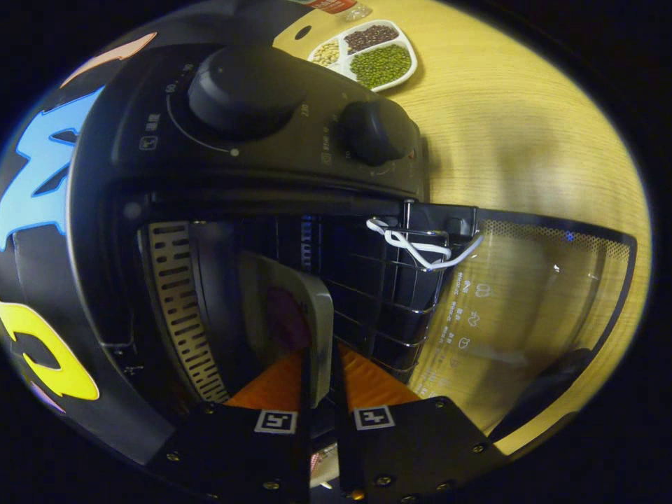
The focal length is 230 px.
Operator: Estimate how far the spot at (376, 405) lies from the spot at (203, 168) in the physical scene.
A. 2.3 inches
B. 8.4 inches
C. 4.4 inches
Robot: C
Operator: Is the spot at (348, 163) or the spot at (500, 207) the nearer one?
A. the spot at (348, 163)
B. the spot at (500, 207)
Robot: A
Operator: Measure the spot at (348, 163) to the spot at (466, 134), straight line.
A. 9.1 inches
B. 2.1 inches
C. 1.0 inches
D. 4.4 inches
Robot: D
